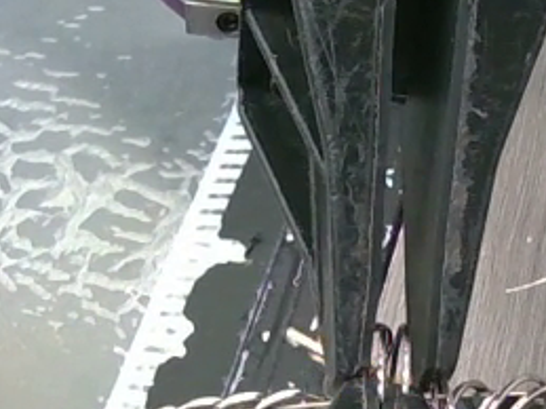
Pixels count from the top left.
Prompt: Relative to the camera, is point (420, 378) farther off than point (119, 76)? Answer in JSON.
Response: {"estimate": false}

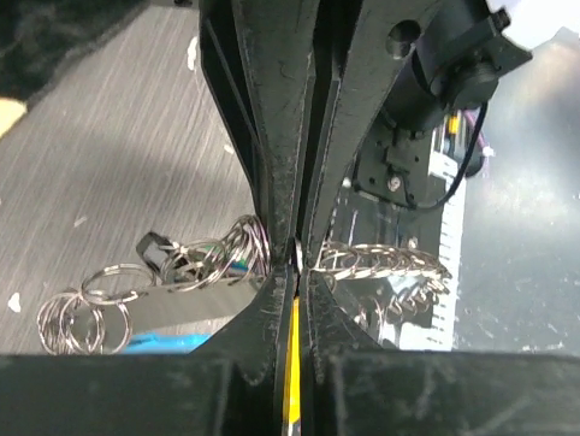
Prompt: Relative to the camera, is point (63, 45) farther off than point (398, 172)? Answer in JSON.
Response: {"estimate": false}

